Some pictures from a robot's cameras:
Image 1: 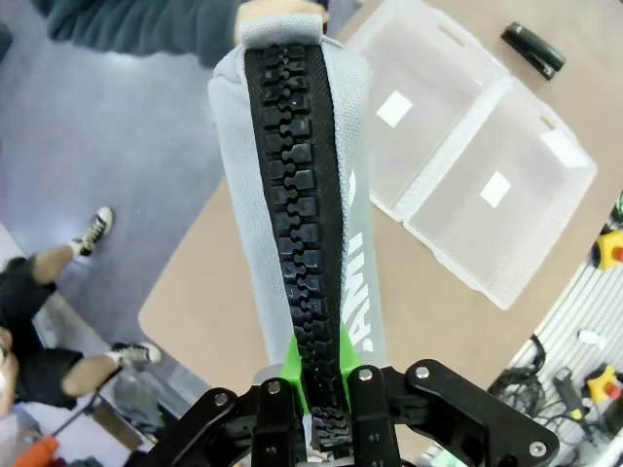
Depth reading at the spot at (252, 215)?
Its depth is about 139 millimetres.

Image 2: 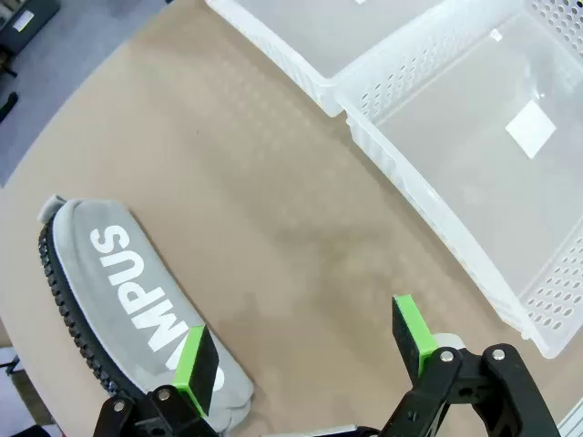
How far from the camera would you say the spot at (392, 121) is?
Depth: 246 millimetres.

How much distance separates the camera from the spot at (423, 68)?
225 millimetres from the camera.

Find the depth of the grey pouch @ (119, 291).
I'd say 211 millimetres.

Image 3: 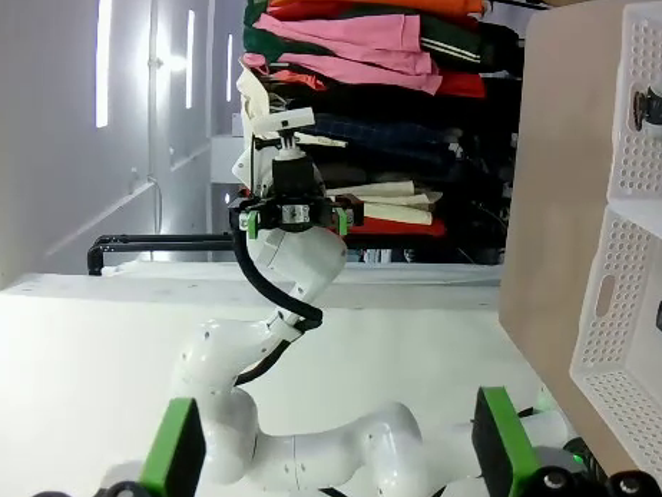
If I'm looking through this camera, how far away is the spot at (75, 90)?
Maybe 2602 millimetres.

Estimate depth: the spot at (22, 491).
Close to 2113 millimetres.

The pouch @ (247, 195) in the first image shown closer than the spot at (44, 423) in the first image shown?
yes

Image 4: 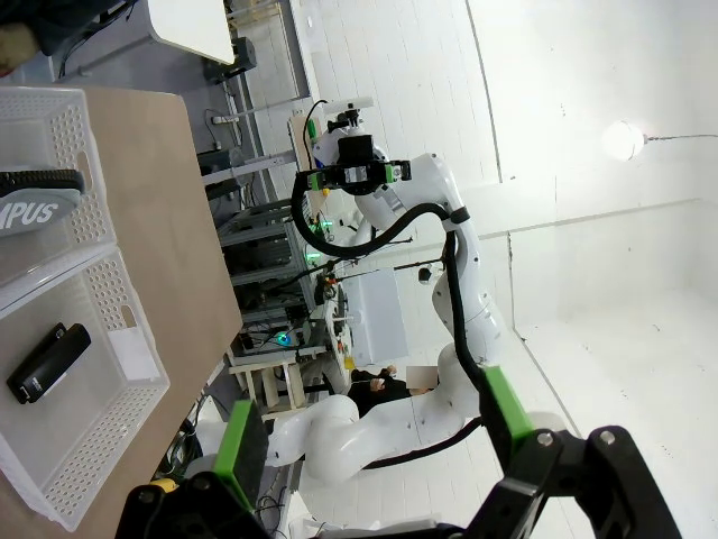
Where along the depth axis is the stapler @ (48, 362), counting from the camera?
340 millimetres from the camera.

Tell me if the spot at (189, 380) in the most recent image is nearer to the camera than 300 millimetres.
no

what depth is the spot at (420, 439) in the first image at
Depth: 576 millimetres.

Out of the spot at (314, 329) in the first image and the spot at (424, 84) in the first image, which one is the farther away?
The spot at (424, 84) in the first image.

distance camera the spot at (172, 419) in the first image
Depth: 1423 millimetres.

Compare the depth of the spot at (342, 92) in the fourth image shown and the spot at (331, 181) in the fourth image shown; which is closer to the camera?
Closer: the spot at (331, 181) in the fourth image shown

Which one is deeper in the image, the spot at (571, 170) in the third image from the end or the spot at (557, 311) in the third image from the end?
That would be the spot at (571, 170) in the third image from the end.

